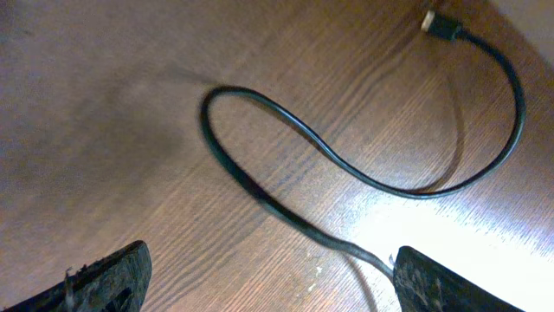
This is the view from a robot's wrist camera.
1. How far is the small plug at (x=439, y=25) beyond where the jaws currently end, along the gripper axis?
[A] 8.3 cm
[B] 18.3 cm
B
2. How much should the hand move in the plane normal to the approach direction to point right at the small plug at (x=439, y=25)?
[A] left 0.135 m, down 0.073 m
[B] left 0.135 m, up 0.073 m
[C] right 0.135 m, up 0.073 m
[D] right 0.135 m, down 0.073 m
C
